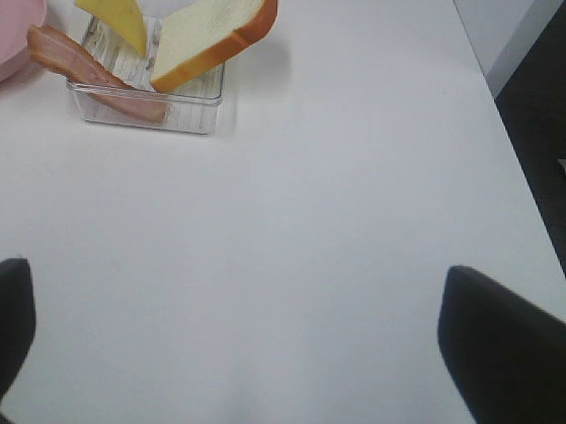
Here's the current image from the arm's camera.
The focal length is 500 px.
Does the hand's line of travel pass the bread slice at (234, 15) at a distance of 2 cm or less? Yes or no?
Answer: no
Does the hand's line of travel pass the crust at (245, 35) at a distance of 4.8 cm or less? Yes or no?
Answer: yes
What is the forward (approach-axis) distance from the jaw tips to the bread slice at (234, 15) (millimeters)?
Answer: roughly 362 mm
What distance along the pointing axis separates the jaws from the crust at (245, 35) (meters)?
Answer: roughly 0.339 m
